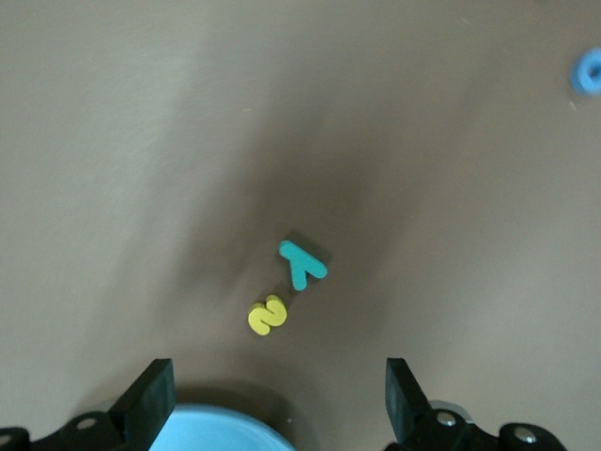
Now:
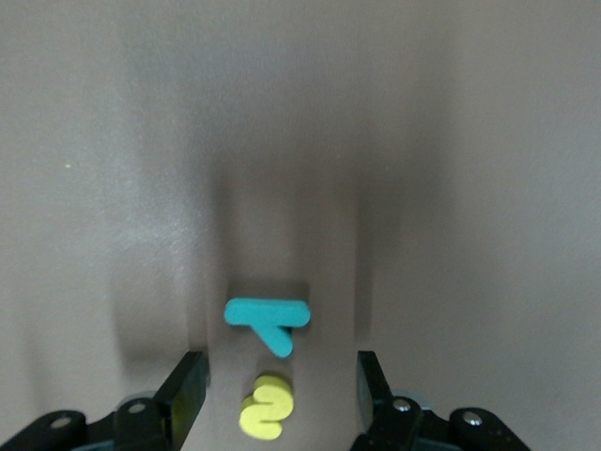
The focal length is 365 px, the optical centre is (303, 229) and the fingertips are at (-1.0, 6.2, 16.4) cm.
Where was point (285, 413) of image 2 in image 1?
[278, 323]
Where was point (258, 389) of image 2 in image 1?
[271, 301]
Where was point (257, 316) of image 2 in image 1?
[297, 258]
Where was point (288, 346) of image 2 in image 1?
[303, 285]
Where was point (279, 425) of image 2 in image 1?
[269, 328]
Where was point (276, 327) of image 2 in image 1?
[303, 270]
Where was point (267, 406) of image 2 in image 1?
[270, 313]
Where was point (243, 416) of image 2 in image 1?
[253, 312]
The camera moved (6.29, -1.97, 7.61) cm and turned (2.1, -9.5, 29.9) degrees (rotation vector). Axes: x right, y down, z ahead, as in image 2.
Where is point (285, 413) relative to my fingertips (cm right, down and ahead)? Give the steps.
In image 1: (278, 323)
Lens distortion: small
With the camera's turn undone = (278, 323) rotated by (-2.1, 9.5, -29.9) degrees = (391, 322)
Disparity in x = 391 − 285 = 106 px
Pixels from centre = 391 − 303 = 88 px
Depth = (focal length × move right − pixels from centre × move ahead) ÷ disparity = (365 × 6.29 − 88 × 7.61) ÷ 106 = (2295.85 − 669.68) ÷ 106 = 1626.17 ÷ 106 = 15.3 cm
Right of the camera = (x − centre x) × depth ÷ focal length = (285 − 303) × 15.3 ÷ 365 = -0.8 cm
Down from the camera = (y − centre y) × depth ÷ focal length = (413 − 229) × 15.3 ÷ 365 = 7.7 cm
Offset = (right, down, depth) − fingertips = (-0.8, 7.7, 15.3) − (-1.0, 6.2, 16.4) = (0.2, 1.5, -1.1) cm
Between the fingers? maybe
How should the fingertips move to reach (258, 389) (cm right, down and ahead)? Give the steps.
In image 1: (271, 301)
Lens distortion: small
With the camera's turn undone = (271, 301) rotated by (-2.1, 9.5, -29.9) degrees = (373, 306)
Disparity in x = 373 − 258 = 115 px
Pixels from centre = 373 − 303 = 70 px
Depth = (focal length × move right − pixels from centre × move ahead) ÷ disparity = (365 × 6.29 − 70 × 7.61) ÷ 115 = (2295.85 − 532.7) ÷ 115 = 1763.15 ÷ 115 = 15.3 cm
Right of the camera = (x − centre x) × depth ÷ focal length = (258 − 303) × 15.3 ÷ 365 = -1.9 cm
Down from the camera = (y − centre y) × depth ÷ focal length = (389 − 229) × 15.3 ÷ 365 = 6.7 cm
Offset = (right, down, depth) − fingertips = (-1.9, 6.7, 15.3) − (-1.0, 6.2, 16.4) = (-0.9, 0.5, -1.1) cm
Between the fingers? yes
